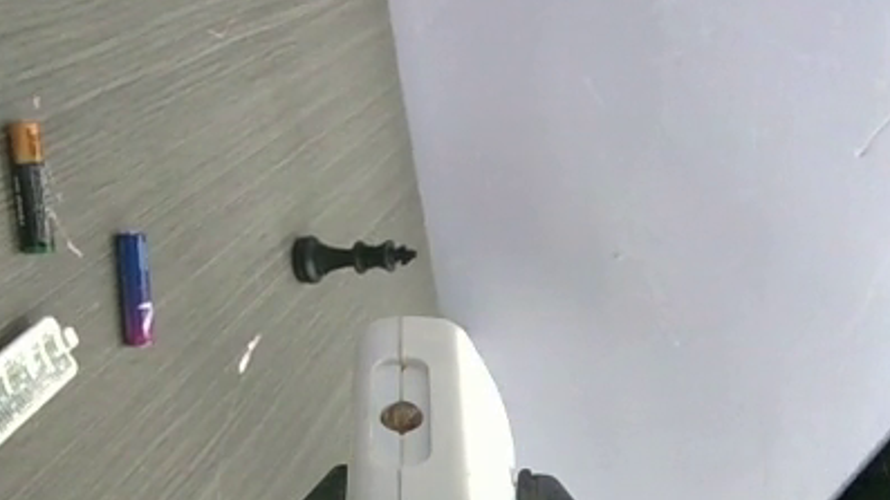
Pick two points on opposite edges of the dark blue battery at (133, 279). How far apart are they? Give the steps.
Physical size ≈ 4.3 cm
Edges: (130, 231), (139, 345)
Apparent size = √((139 - 130)² + (345 - 231)²) = 114 px
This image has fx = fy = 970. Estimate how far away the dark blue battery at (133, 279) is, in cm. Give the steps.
Depth = focal length × physical size / apparent size = 970 × 4.3 / 114 = 36.6 cm
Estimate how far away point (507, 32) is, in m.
0.66
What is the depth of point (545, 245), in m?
0.73
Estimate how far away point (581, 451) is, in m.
0.81
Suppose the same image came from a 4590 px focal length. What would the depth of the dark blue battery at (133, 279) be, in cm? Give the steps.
Depth = focal length × physical size / apparent size = 4590 × 4.3 / 114 = 173.1 cm
